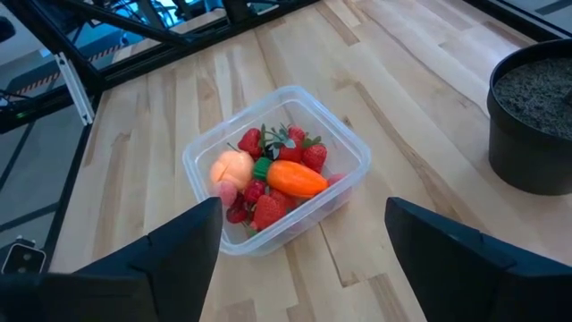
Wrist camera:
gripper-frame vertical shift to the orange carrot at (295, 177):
down by 7.3 cm
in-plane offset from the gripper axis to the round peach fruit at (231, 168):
left by 7.5 cm; down by 7.3 cm
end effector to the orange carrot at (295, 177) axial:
19.6 cm
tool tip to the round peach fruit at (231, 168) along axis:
22.1 cm
